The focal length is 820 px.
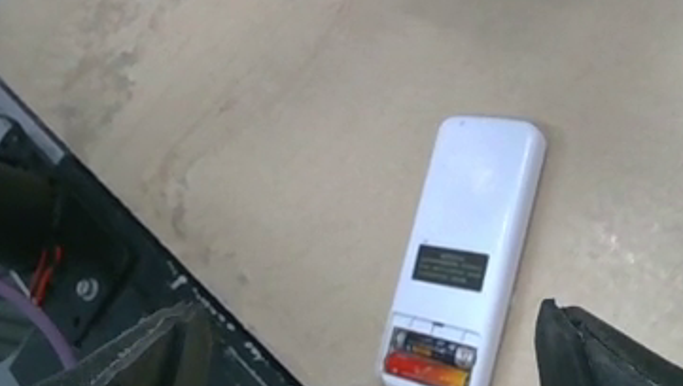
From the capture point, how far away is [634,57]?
1.208 ft

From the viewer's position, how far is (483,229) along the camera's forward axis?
36.8cm

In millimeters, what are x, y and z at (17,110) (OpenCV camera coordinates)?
(-254, -65, 656)

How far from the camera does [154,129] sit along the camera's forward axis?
55.4 cm

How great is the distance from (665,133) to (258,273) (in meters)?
0.229

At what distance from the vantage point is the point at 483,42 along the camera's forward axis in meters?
0.420

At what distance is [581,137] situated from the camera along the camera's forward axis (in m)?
0.372

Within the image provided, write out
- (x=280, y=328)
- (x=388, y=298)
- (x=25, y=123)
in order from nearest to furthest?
1. (x=388, y=298)
2. (x=280, y=328)
3. (x=25, y=123)

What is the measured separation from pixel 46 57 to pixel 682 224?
0.511 metres

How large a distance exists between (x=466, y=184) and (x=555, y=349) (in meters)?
0.251

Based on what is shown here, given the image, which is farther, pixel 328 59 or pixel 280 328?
pixel 328 59

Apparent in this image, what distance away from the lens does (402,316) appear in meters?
0.382

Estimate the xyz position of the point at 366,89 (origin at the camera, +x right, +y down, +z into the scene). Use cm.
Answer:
(1.4, -5.8, 45.6)

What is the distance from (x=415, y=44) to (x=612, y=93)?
0.390 ft

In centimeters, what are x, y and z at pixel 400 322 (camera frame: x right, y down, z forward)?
(2.8, 6.0, 38.2)

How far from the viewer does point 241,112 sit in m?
0.509

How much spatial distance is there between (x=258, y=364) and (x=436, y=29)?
0.203 m

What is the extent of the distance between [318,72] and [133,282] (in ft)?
0.567

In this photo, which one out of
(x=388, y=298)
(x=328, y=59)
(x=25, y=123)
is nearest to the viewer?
(x=388, y=298)

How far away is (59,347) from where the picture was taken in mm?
522

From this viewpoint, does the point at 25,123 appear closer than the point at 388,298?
No

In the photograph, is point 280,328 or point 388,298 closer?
point 388,298

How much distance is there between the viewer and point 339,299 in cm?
42.5
